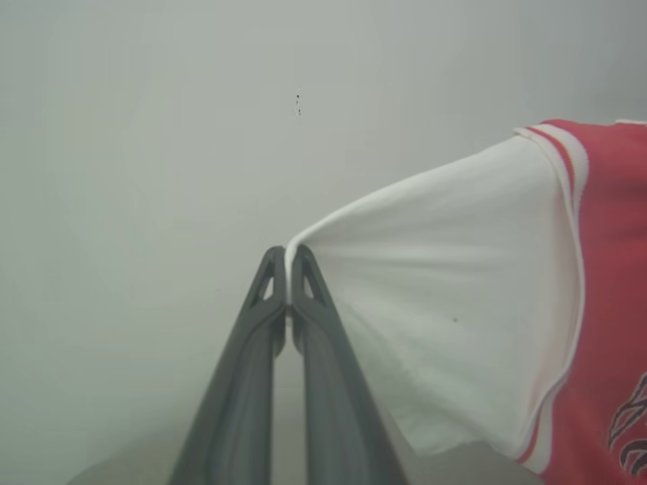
For this image, determine the depth of the surface at (95, 269). Answer in millimeters. Roughly is fine.
The depth is 585 mm.

For this image, determine the depth of the surface at (195, 246). Answer in millimeters. Roughly is fine.
The depth is 606 mm.

For this image, determine the depth of the surface at (67, 459). Answer in millimeters. Roughly is fine.
The depth is 655 mm.

For this image, determine the depth of the surface at (182, 114). Answer in millimeters. Roughly is fine.
The depth is 548 mm.

